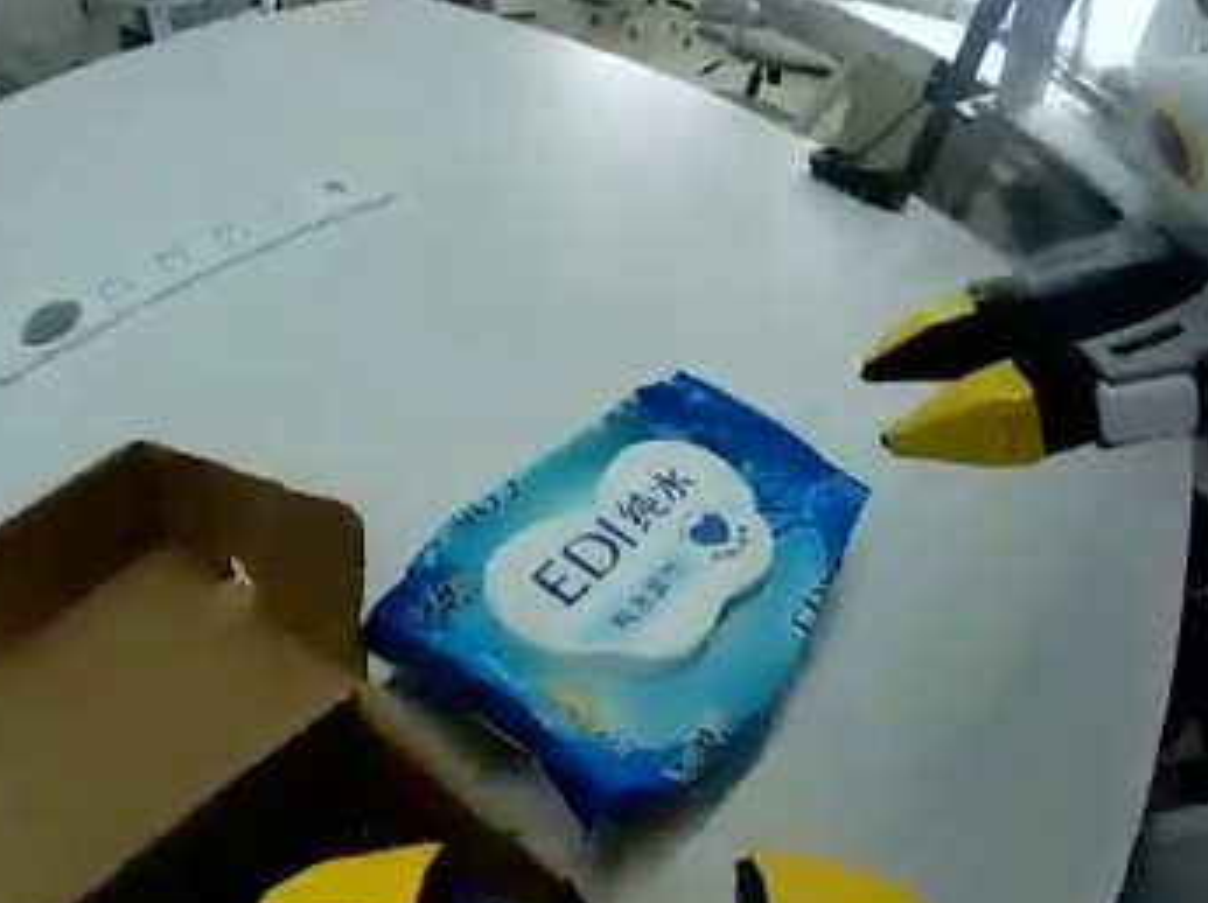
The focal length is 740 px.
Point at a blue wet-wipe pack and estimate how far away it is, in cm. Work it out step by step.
Position in the image: (621, 603)
Endpoints: (512, 481), (778, 698)
Apparent size = √((778 − 512)² + (698 − 481)²) = 343 px
Actual size ≈ 11.8 cm
Depth = focal length × actual size ÷ apparent size = 740 × 11.8 ÷ 343 = 25.5 cm
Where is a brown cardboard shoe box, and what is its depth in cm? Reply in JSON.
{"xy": [29, 792], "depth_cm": 13.8}
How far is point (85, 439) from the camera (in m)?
0.285
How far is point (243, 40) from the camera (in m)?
0.672
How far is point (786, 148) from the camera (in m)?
0.649
